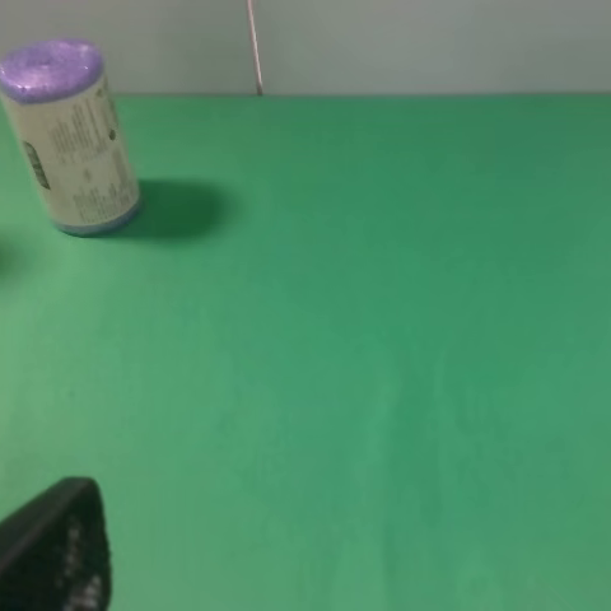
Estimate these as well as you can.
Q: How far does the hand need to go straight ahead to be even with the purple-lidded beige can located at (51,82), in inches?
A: 13.9
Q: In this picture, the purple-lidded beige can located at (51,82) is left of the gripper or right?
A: left
